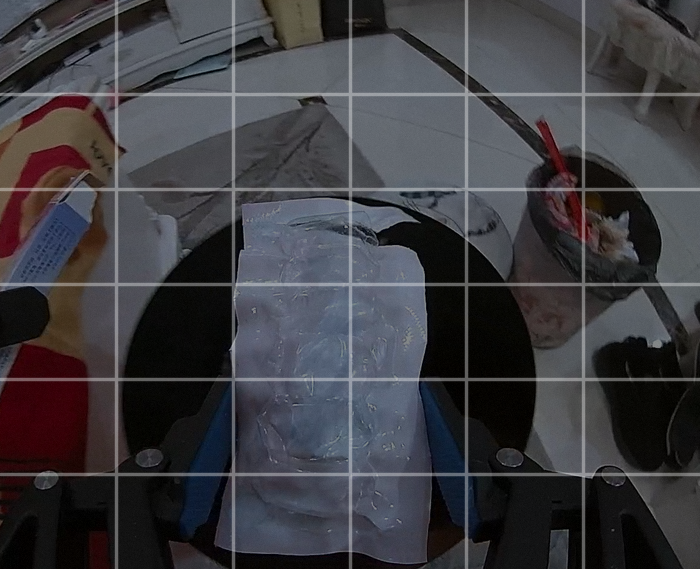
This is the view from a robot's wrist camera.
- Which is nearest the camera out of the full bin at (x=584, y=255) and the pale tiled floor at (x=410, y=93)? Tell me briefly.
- The full bin, I think.
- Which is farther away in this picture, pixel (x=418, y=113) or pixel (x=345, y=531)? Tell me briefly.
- It would be pixel (x=418, y=113).
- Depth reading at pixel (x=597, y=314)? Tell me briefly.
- Its depth is about 52.5 cm.
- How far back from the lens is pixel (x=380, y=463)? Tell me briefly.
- The camera is 9.7 cm from pixel (x=380, y=463).
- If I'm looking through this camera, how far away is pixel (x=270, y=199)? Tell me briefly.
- The camera is 89.5 cm from pixel (x=270, y=199).
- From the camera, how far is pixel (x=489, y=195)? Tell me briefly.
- Depth: 89.1 cm.
